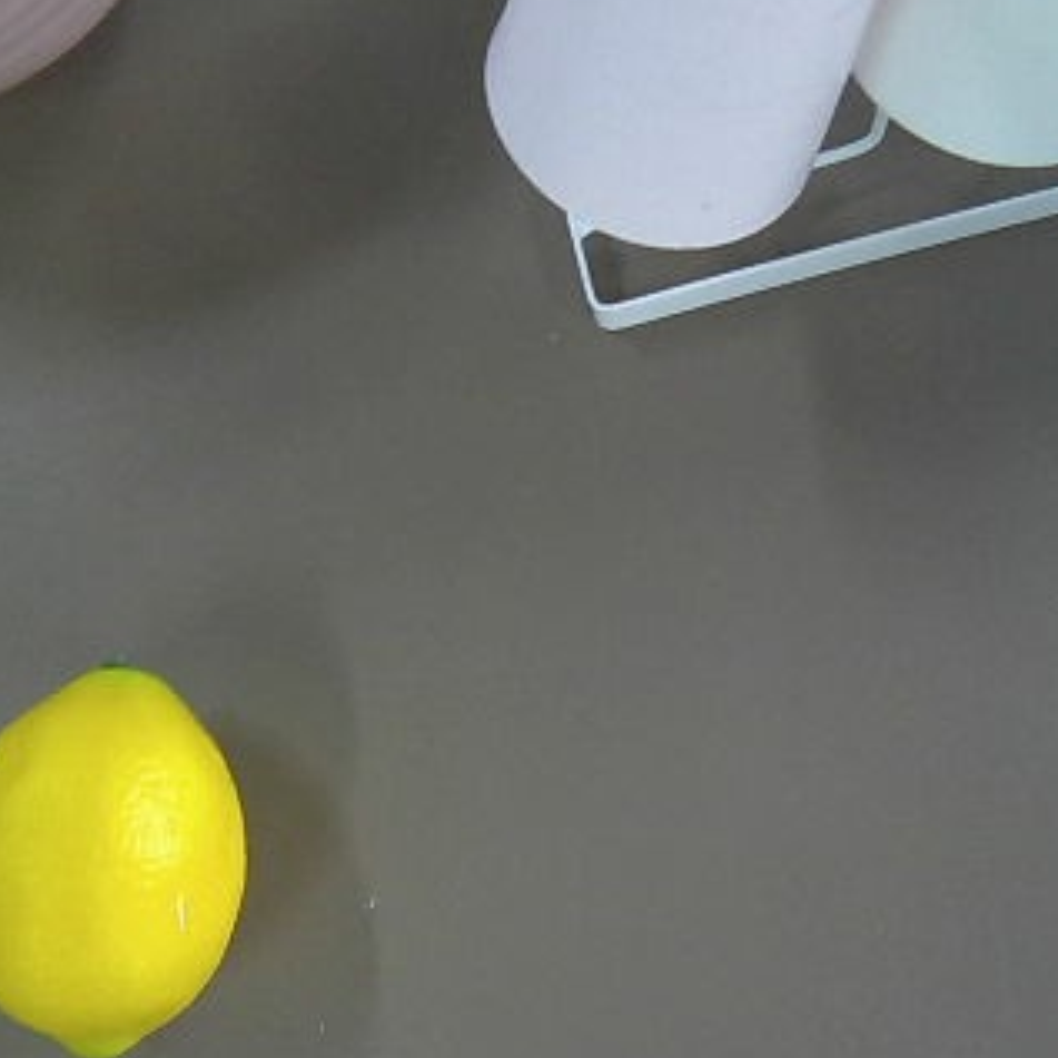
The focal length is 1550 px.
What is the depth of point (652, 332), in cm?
42.8
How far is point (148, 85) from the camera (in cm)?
45.3
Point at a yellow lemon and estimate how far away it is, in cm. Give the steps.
Pixel: (98, 822)
Edge pixels: (4, 731), (189, 1000)
Size in pixels = √((189 - 4)² + (1000 - 731)²) = 326 px
Physical size ≈ 7.7 cm
Distance = focal length × physical size / size in pixels = 1550 × 7.7 / 326 = 36.6 cm
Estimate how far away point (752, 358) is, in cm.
42.4
